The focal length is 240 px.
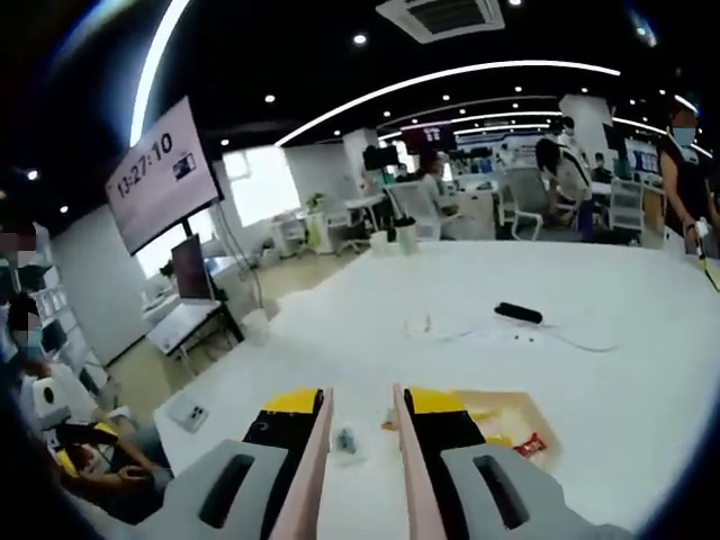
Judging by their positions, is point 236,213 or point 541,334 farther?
point 236,213

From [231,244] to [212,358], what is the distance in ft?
9.200

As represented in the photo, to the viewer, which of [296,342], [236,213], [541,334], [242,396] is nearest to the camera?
[541,334]

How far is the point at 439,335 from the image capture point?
1.557ft

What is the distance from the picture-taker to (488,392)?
0.281 metres

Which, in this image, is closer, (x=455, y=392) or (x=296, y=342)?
(x=455, y=392)

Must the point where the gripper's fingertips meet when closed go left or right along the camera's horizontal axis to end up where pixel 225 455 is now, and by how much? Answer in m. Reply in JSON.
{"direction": "left", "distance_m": 0.050}

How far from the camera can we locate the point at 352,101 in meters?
3.310

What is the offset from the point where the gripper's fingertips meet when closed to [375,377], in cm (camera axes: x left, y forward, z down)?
(-0.9, 28.9, 12.8)

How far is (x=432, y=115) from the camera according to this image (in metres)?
4.981

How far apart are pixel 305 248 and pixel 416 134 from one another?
3.099m

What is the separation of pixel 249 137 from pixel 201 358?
14.305 feet

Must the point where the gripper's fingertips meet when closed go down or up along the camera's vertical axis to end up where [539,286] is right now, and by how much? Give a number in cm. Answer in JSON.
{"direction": "up", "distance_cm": 3.5}

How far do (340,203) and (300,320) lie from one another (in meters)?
3.485

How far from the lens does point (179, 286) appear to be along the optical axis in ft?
2.578

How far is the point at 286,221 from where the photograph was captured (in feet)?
14.783

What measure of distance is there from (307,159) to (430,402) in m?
6.407

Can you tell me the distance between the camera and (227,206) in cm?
417.6

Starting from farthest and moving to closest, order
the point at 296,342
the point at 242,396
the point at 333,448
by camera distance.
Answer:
the point at 296,342
the point at 242,396
the point at 333,448

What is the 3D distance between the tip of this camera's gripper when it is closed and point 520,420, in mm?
267

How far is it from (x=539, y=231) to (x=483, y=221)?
954 millimetres

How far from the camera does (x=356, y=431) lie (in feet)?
1.034

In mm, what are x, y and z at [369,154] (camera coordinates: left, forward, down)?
(-92, 3636, -2094)

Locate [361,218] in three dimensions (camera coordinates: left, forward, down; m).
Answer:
(0.040, 3.891, -1.000)

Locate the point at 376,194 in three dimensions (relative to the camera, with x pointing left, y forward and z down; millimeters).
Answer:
(-225, 4200, -1562)

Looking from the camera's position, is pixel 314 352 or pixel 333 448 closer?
pixel 333 448

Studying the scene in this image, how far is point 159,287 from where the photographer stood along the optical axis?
1727 millimetres
